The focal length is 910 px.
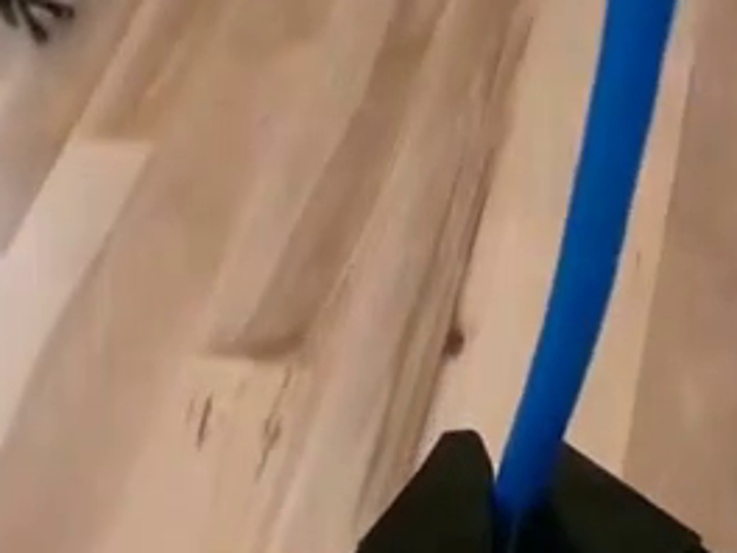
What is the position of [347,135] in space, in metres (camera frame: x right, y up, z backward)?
(-0.007, 0.046, -0.303)

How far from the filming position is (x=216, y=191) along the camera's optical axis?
307 mm

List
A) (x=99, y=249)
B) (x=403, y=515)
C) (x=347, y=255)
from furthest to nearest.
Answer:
1. (x=99, y=249)
2. (x=347, y=255)
3. (x=403, y=515)

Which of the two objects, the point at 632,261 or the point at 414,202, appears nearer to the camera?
the point at 632,261

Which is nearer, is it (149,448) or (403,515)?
(403,515)

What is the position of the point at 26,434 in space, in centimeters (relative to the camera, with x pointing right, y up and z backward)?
(-10.4, -4.8, -27.6)

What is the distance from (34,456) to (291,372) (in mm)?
83

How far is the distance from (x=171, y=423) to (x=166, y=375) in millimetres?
16

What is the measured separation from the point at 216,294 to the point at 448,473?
202 millimetres

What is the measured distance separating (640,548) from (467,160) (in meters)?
0.22

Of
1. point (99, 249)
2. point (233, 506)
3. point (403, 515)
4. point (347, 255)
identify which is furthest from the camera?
point (99, 249)

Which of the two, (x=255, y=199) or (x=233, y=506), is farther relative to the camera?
(x=255, y=199)

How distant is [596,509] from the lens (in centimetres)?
7.9

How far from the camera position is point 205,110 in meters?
0.33

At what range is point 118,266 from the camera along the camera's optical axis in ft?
0.99

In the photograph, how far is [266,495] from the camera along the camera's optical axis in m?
0.24

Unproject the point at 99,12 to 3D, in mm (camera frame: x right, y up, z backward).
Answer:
(-112, 110, -385)

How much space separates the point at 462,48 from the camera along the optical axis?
0.31m

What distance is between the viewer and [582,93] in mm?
282

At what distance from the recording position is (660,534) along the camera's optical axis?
0.241ft

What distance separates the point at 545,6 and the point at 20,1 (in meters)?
0.22

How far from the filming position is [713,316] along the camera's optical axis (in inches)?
9.02

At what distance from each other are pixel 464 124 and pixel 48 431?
6.30 inches
